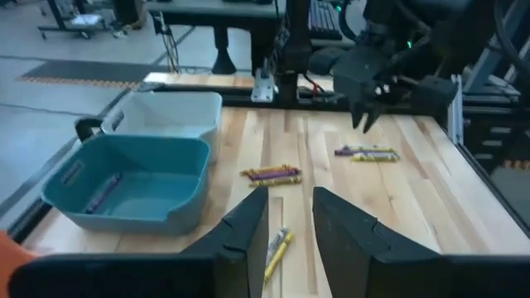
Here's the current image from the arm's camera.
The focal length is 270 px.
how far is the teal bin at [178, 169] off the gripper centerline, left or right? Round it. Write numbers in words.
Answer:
Left: sixteen centimetres
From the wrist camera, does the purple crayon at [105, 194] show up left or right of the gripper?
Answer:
Left
